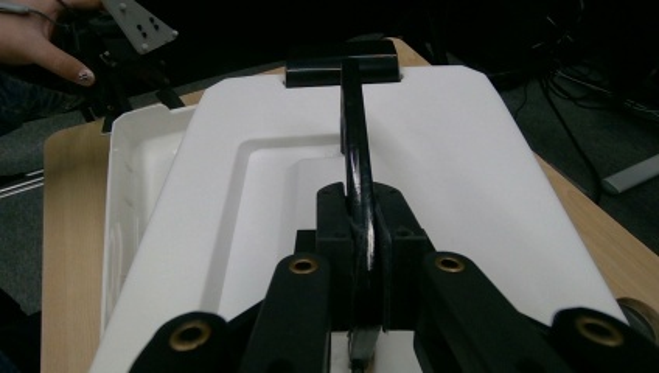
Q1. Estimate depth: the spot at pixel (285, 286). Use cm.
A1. 6.4

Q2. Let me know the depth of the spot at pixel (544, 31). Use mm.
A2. 1539

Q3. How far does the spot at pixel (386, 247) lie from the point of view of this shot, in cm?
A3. 7.7

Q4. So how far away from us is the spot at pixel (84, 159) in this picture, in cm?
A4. 45.8

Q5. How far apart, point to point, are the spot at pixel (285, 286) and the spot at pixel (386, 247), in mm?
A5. 26

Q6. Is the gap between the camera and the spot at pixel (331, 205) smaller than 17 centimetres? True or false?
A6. True.

